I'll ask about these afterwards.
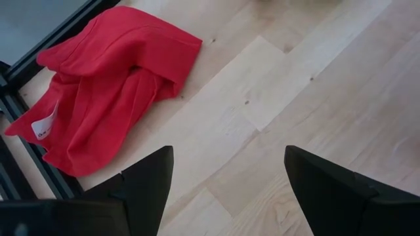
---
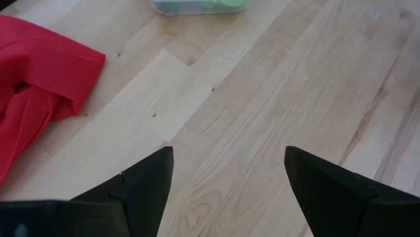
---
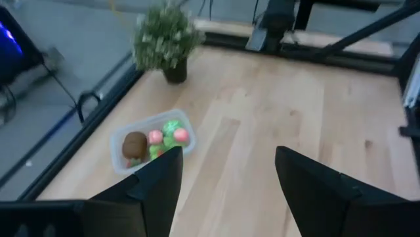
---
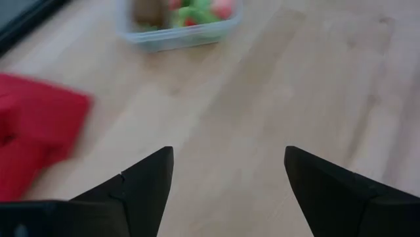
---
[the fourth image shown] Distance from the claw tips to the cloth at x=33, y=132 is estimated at 24.2 cm.
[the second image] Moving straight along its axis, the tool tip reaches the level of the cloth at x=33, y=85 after 13.2 cm.
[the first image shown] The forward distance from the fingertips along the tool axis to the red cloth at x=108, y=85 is 16.8 cm.
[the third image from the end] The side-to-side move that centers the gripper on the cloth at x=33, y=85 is 20.5 cm left.
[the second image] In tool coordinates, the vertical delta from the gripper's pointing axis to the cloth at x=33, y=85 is 1.2 cm up.
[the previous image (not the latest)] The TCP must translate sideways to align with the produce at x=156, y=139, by 12.8 cm left.
